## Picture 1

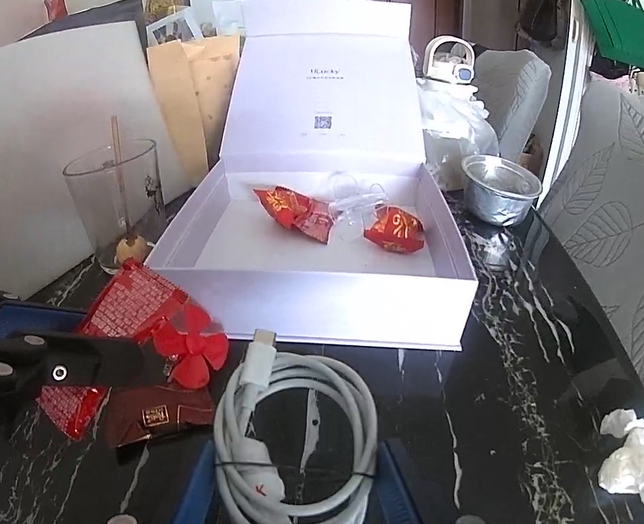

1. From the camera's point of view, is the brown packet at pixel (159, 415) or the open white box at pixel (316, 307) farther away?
Probably the open white box.
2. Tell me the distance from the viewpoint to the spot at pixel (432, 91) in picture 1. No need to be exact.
About 49 centimeters.
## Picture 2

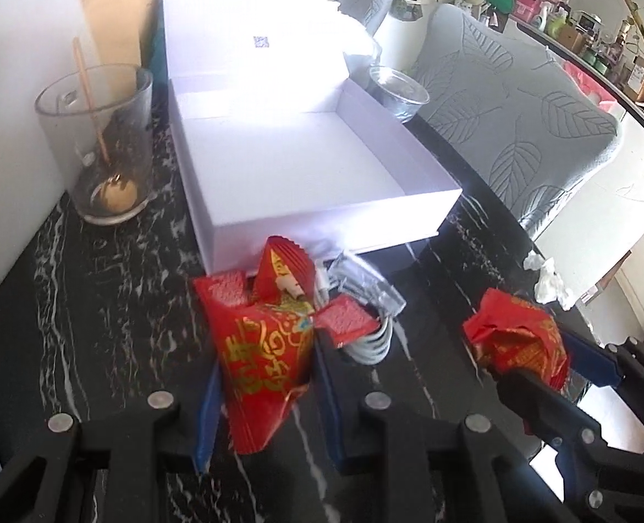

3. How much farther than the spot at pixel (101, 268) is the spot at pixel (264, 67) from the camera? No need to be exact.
The spot at pixel (264, 67) is farther by 12 centimeters.
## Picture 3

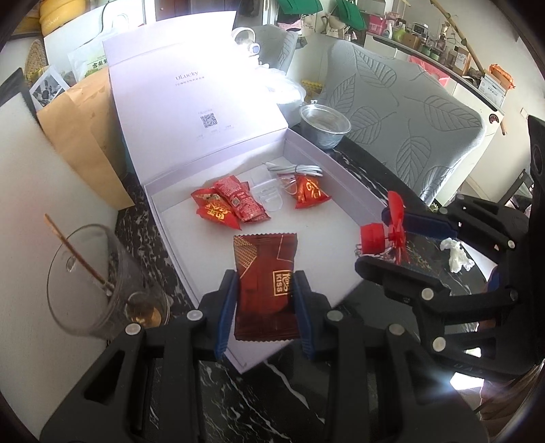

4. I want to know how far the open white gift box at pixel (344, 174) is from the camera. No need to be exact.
It's 25 centimeters away.
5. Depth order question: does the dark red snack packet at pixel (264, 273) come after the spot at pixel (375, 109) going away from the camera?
No.
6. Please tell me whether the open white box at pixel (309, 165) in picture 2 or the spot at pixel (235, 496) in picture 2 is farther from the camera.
That would be the open white box at pixel (309, 165) in picture 2.
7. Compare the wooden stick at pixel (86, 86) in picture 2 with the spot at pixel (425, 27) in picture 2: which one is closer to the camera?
The wooden stick at pixel (86, 86) in picture 2 is nearer the lens.
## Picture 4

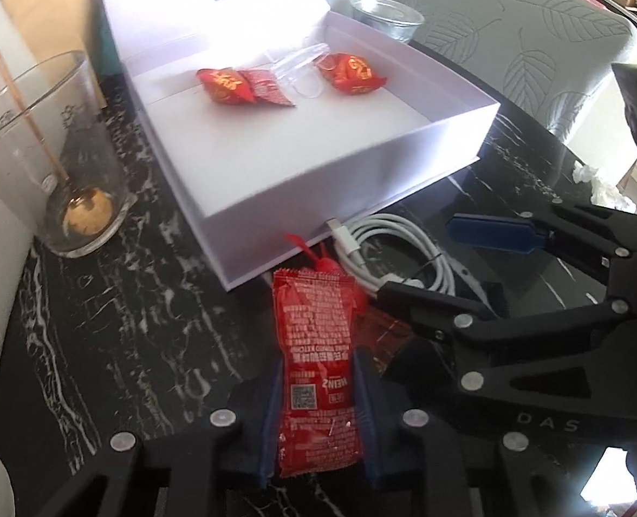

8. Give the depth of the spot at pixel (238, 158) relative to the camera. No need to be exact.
23 centimeters, roughly.
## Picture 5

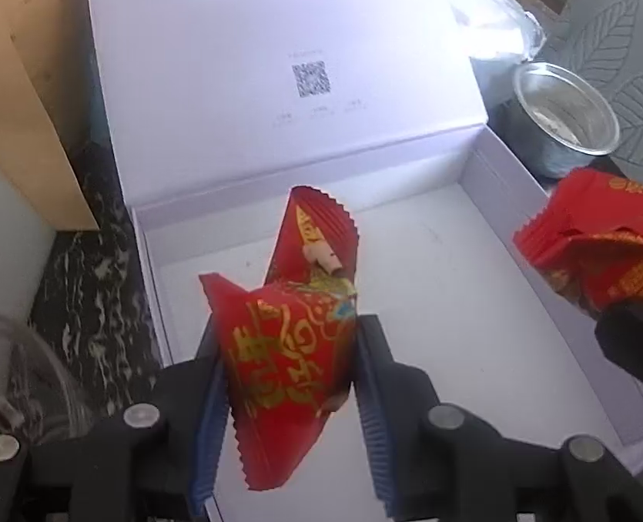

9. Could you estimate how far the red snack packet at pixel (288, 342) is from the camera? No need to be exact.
About 10 centimeters.
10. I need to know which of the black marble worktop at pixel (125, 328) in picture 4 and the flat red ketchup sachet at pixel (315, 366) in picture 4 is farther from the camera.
My answer is the black marble worktop.
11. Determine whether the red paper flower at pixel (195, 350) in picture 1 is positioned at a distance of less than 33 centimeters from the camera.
Yes.
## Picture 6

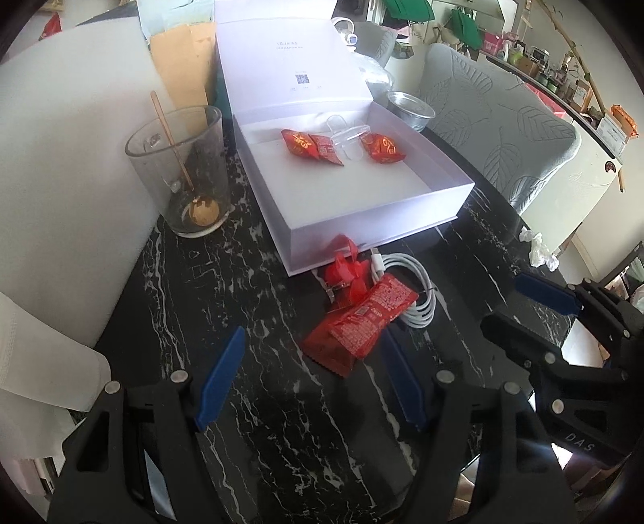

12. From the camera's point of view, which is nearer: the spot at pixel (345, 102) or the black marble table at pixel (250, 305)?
The black marble table at pixel (250, 305), I think.
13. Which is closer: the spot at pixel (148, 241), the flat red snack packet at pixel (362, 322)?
It's the flat red snack packet at pixel (362, 322).
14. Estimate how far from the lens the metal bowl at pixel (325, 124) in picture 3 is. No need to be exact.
That's 38 centimeters.
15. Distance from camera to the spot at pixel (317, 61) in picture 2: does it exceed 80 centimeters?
No.
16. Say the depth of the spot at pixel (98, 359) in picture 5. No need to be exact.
The depth is 24 centimeters.
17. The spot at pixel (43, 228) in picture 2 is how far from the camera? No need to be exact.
The camera is 21 centimeters from the spot at pixel (43, 228) in picture 2.
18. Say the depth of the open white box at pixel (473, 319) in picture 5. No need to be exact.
It's 27 centimeters away.
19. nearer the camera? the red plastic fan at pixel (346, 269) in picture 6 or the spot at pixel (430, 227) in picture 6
It's the red plastic fan at pixel (346, 269) in picture 6.
